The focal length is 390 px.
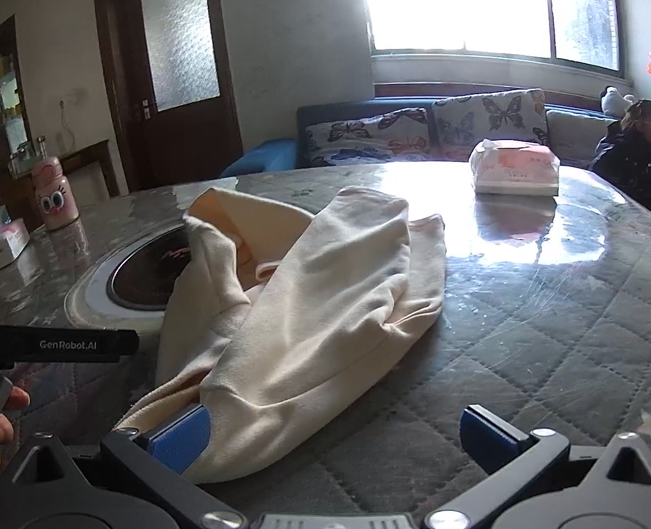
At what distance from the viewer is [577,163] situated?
1.661 metres

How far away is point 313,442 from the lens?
0.176m

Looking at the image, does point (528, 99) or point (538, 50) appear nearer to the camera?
point (528, 99)

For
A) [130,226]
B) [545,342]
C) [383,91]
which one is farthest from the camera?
[383,91]

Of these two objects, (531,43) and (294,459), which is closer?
(294,459)

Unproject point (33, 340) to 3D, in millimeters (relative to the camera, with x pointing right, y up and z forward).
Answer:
(-151, -33, 154)

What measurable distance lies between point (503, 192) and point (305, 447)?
437 mm

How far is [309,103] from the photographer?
2027 millimetres

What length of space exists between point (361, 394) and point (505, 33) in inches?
121.09

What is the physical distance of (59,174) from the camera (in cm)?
65.7

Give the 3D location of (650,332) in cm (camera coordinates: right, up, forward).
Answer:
(23.7, -4.0, 20.4)

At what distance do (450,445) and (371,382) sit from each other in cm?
5.6

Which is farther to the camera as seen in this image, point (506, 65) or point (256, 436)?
point (506, 65)

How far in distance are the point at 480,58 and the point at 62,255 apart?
2.750 m

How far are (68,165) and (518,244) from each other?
239.0 cm

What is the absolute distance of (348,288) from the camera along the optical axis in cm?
28.2

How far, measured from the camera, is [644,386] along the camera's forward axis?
165mm

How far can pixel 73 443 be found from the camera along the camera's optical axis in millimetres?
181

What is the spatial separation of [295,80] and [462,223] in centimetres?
189.3

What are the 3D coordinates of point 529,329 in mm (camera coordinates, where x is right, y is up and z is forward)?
(137, -41, 231)

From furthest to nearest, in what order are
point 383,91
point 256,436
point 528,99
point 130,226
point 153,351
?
point 383,91, point 528,99, point 130,226, point 153,351, point 256,436

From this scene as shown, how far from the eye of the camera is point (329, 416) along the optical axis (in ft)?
0.597

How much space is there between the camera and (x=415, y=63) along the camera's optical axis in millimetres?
2384
